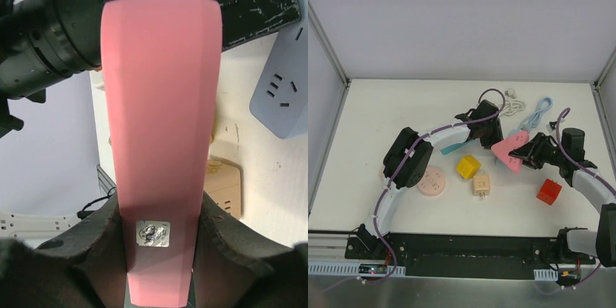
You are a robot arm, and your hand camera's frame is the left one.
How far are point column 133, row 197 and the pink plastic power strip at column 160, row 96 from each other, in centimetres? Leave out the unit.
4.0

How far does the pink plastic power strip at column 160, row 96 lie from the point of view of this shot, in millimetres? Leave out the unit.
77

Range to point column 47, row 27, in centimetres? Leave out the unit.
17.1

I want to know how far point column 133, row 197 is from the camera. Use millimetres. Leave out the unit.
99

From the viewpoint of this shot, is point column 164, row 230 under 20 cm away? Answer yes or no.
yes

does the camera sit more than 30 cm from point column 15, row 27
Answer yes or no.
no

